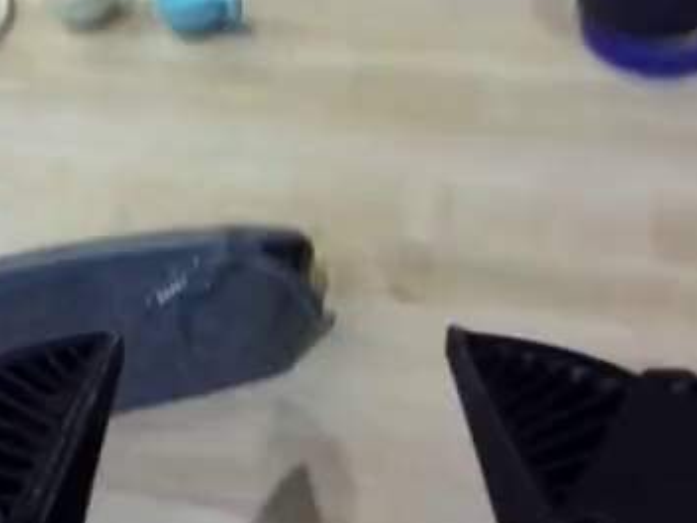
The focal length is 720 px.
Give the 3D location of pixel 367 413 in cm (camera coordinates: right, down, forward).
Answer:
(1.0, 8.4, 40.4)

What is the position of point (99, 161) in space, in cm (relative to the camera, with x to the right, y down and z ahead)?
(-17.3, -7.0, 49.0)

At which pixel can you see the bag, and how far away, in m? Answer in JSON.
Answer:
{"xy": [109, 315], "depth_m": 0.359}

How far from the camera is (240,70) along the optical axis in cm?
52.7

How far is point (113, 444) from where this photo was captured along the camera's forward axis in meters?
0.396

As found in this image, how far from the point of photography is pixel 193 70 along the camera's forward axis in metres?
0.529

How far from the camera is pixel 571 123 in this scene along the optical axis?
495 mm

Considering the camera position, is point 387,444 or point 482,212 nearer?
point 387,444

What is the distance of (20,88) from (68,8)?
69 mm

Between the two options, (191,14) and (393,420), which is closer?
(393,420)

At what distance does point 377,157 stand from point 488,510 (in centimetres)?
23.1

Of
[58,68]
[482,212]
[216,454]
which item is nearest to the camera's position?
[216,454]

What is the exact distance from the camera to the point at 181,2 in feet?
1.674

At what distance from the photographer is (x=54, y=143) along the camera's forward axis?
1.638 feet

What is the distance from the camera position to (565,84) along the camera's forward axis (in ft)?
1.678

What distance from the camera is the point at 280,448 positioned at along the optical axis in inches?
15.53

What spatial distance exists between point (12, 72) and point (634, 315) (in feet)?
1.524

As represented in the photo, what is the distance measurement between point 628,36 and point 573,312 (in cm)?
19.4
